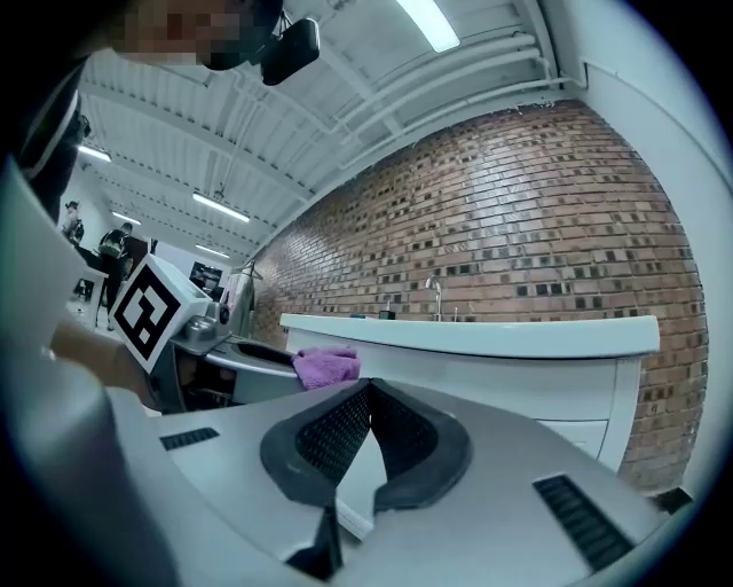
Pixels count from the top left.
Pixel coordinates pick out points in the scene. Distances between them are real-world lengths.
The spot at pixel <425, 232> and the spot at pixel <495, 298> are 54.1 cm apart.
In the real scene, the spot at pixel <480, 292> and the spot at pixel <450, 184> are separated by 73.1 cm, point to point.
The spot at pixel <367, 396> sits 9.7 cm from the camera.
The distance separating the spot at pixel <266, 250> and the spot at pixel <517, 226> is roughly 412.6 cm.
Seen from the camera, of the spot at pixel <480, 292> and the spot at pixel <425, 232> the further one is the spot at pixel <425, 232>.
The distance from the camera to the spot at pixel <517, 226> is 63.6 cm.
